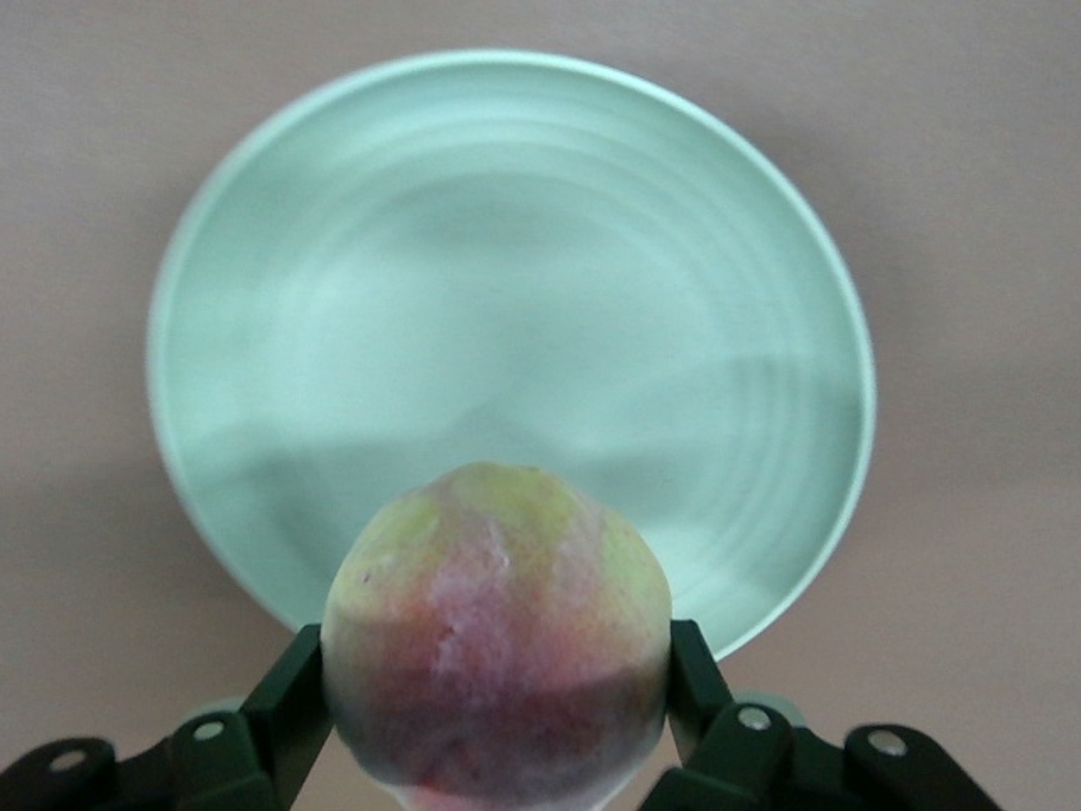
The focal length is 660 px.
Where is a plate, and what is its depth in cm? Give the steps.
Position in the image: (516, 257)
Endpoints: (151, 321), (872, 372)
Apparent size = sqrt((872 - 151)^2 + (372 - 321)^2) = 723 px
True size: about 21.9 cm
Depth = focal length * true size / apparent size = 660 * 21.9 / 723 = 20.0 cm
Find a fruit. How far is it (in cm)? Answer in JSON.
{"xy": [497, 617], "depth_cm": 11.9}
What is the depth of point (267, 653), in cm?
28.3
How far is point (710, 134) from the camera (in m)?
0.171
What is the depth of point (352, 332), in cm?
21.5
